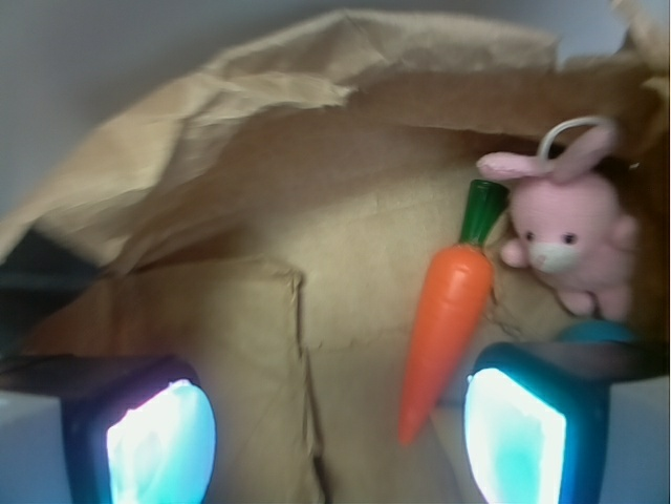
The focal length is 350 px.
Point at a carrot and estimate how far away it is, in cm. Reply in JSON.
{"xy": [448, 303], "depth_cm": 15.3}
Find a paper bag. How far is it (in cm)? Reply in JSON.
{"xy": [274, 177], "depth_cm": 16.0}
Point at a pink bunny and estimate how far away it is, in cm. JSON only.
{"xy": [565, 235], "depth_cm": 12.1}
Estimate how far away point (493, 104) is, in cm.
10.7
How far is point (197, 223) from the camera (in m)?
0.172
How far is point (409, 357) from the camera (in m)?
0.162
